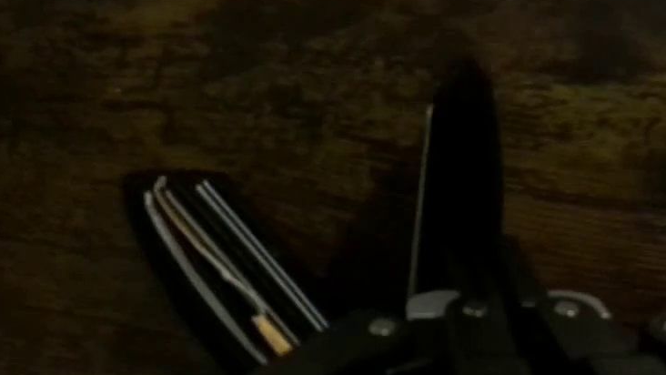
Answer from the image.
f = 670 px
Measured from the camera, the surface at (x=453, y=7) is 9 inches away.
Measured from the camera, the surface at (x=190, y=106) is 10 inches away.
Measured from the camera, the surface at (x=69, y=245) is 11 inches away.
